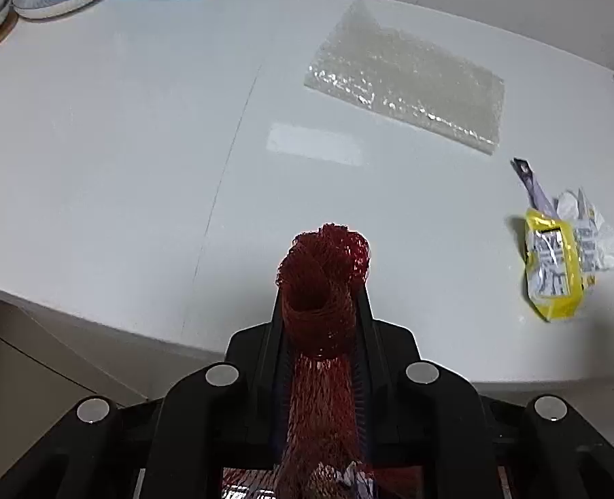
The camera depth at the spot at column 73, row 386 is 56.0cm.
In camera coordinates, the spot at column 205, row 13 has a depth of 49.9cm.
Measured from the camera, the spot at column 18, row 388 is 40.6cm away.
In this image, the depth of the spot at column 244, row 82 is roughly 43.1cm.
Of the spot at column 237, row 173 and the spot at column 24, row 23, the lower depth value goes to the spot at column 237, row 173.
